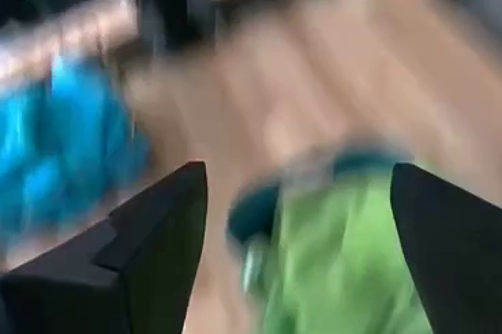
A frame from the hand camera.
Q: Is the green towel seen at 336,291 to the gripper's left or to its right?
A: Right, judging by the image.
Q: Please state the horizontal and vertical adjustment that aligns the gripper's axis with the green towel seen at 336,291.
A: Move the gripper 52 millimetres to the right and 226 millimetres down.
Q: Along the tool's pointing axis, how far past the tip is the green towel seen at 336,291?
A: The green towel seen at 336,291: 211 millimetres.
